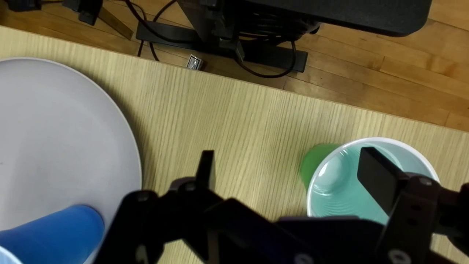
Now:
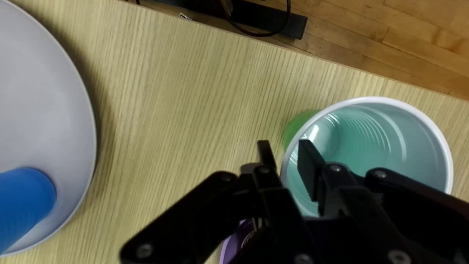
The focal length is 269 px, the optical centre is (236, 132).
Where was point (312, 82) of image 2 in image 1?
[321, 120]
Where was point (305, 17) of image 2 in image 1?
[306, 52]
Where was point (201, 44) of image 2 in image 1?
[227, 94]
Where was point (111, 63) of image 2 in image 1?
[152, 112]
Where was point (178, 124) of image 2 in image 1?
hidden
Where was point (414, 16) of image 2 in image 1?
[407, 45]
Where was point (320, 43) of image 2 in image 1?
[321, 74]
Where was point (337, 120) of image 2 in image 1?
[345, 151]
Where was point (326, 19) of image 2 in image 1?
[325, 52]
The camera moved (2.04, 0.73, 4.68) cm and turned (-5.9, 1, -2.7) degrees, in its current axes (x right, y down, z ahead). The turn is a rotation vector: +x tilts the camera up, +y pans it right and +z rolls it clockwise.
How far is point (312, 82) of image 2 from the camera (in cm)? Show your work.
In image 1: (321, 120)
Lens distortion: small
With the camera's turn undone = (321, 120) rotated by (5.9, -1, 2.7) degrees = (318, 96)
Shift in y = 96 - 82 = 14 px
Pixels from centre = 96 - 132 = -36 px
Depth = (focal length * move down - pixels from centre * move ahead) / shift = (269 * 0.73 - (-36) * 4.68) / 14 = (196.37 - (-168.48)) / 14 = 364.85 / 14 = 26.1 cm
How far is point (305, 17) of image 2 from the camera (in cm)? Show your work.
In image 1: (306, 52)
Lens distortion: small
With the camera's turn undone = (306, 52) rotated by (5.9, -1, 2.7) degrees = (308, 25)
Shift in y = 25 - 17 = 8 px, too small to triangulate
Depth by eye ~ 93.6 cm
